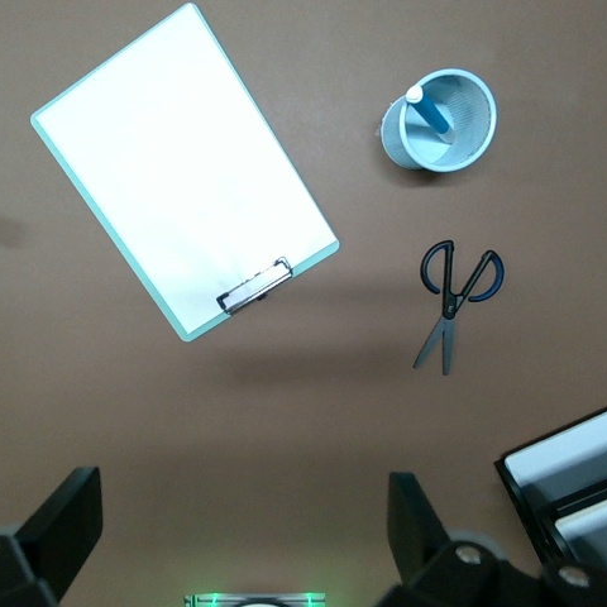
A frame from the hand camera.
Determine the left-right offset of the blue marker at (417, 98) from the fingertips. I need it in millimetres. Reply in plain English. Something like 134 millimeters right.
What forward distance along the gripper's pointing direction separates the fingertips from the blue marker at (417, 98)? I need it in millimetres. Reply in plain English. Looks like 289 millimeters.
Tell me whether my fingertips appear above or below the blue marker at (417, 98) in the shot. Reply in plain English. In the shot, the fingertips are below the blue marker at (417, 98).
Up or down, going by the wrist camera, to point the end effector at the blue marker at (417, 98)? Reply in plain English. Up.
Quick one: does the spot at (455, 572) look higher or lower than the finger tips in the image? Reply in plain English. In the image, the spot at (455, 572) appears lower than the finger tips.
